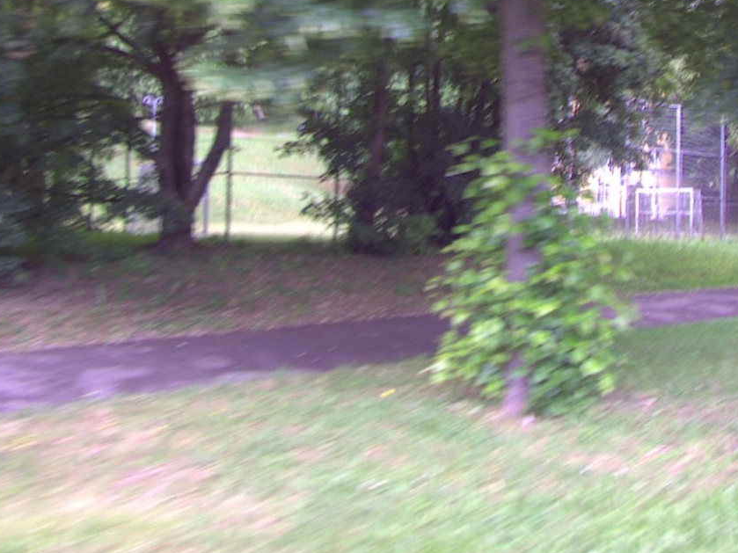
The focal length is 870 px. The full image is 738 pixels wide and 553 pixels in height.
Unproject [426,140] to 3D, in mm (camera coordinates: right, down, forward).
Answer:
(1033, -2326, 15286)

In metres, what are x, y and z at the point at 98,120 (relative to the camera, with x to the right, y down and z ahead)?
(-3.88, -2.18, 12.83)

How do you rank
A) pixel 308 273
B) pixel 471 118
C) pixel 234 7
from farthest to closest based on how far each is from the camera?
pixel 471 118 → pixel 308 273 → pixel 234 7

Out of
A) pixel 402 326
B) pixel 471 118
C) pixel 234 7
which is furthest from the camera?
pixel 471 118

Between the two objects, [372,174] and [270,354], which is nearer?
[270,354]

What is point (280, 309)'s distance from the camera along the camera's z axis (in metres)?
11.9

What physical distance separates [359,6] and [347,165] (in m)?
10.9

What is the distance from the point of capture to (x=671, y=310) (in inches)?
506

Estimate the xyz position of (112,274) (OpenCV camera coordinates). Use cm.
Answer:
(-352, -4, 1245)

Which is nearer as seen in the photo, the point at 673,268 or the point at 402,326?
the point at 402,326

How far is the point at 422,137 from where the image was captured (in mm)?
15225

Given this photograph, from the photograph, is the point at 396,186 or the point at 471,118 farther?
the point at 471,118

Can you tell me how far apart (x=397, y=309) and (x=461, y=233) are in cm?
634

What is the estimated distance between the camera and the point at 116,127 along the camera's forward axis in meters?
13.7

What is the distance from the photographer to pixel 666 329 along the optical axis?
979 cm

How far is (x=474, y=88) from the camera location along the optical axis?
16.3m

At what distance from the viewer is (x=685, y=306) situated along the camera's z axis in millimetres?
13322

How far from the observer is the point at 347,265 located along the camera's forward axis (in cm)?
1425

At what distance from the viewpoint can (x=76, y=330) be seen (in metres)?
10.2

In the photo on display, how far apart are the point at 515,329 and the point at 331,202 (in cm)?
986

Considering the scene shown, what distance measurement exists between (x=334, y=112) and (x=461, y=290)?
12345mm

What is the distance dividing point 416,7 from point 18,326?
6858 millimetres

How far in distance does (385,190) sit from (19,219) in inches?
229
